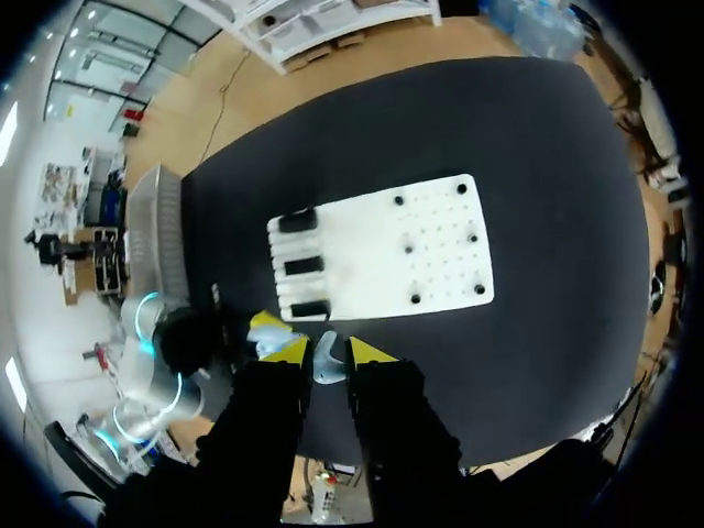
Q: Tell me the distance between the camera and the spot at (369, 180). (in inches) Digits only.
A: 11.6
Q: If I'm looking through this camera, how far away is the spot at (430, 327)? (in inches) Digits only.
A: 10.6
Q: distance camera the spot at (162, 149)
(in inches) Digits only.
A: 74.0
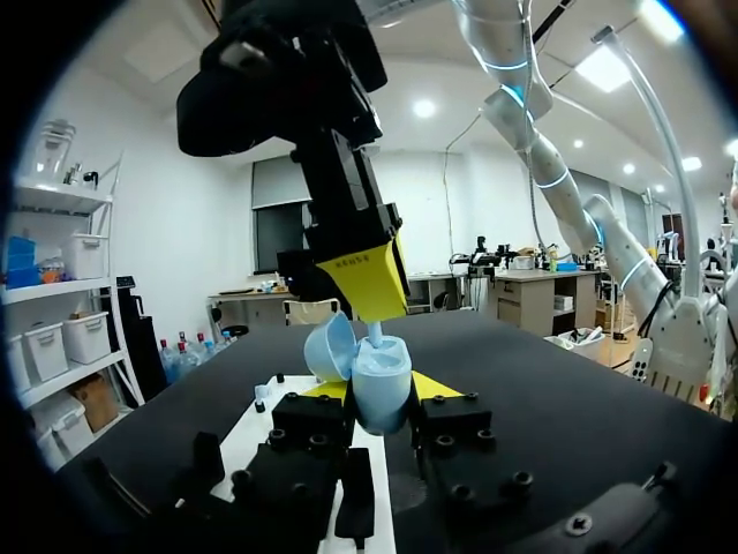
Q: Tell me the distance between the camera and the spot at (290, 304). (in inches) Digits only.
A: 69.1
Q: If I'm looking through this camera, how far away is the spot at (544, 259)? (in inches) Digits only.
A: 82.0
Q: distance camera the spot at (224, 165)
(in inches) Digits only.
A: 94.6
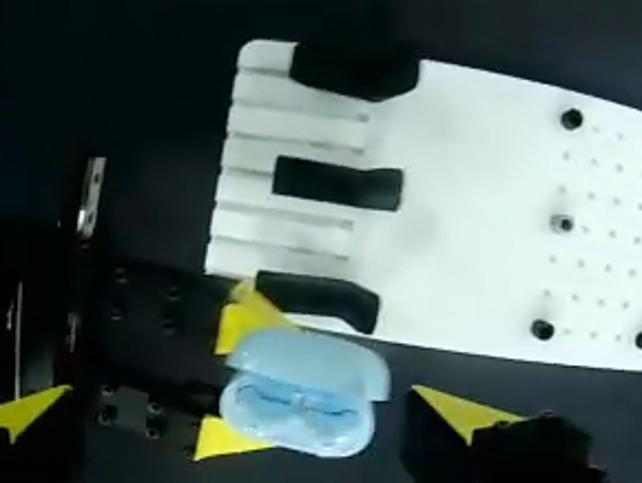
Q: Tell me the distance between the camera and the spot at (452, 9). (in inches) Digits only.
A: 9.8
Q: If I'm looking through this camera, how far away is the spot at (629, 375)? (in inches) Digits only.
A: 9.8
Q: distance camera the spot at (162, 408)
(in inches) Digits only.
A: 6.2
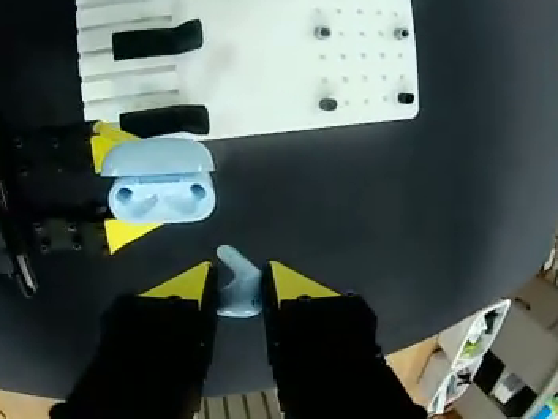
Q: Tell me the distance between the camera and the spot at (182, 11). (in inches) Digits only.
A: 8.4
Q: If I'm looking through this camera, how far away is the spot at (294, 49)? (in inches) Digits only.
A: 9.6
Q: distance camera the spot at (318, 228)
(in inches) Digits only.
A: 12.5
